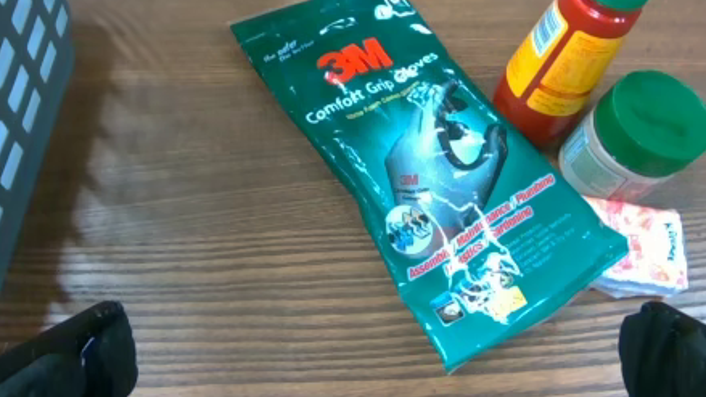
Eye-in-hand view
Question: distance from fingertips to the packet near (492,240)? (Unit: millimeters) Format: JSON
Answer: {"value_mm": 237}

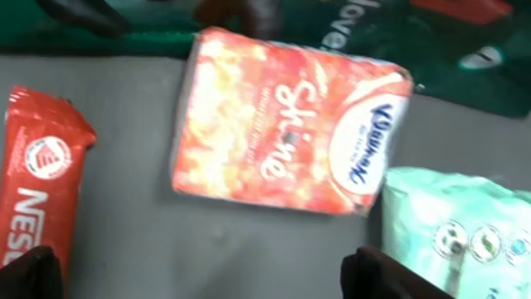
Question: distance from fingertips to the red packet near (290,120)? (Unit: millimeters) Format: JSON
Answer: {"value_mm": 57}

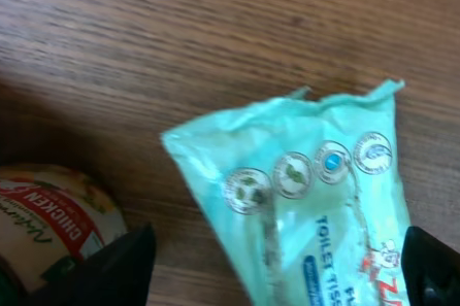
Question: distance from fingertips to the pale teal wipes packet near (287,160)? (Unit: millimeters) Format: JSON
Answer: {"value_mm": 25}

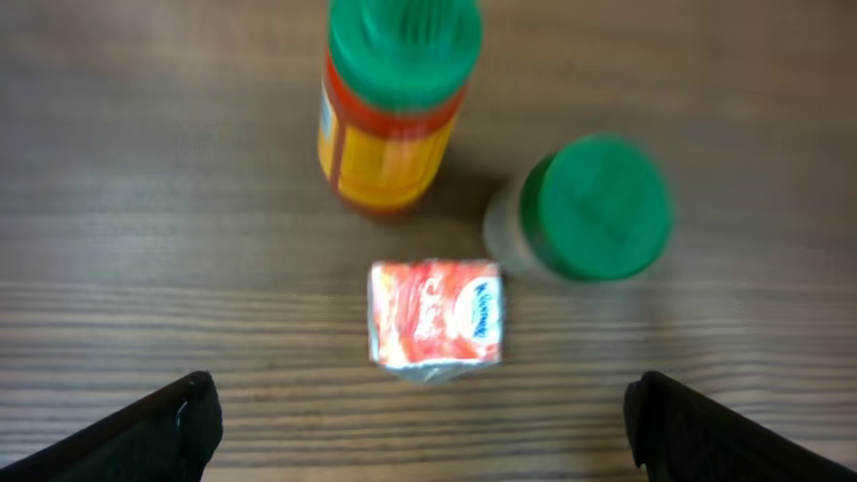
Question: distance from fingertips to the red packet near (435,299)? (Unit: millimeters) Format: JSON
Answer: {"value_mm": 127}

